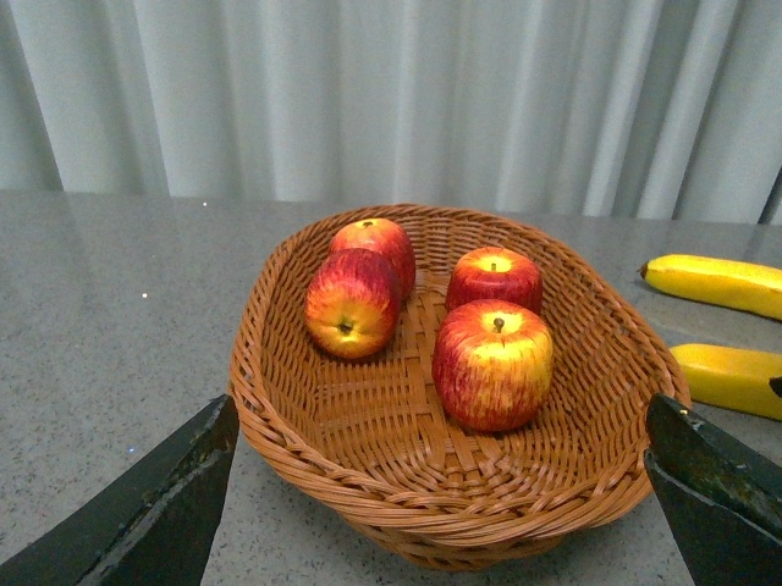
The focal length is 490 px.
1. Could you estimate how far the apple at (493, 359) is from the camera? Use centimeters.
25.1 centimeters
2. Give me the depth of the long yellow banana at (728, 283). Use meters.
0.434 meters
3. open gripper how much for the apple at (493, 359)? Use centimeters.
6.5 centimeters
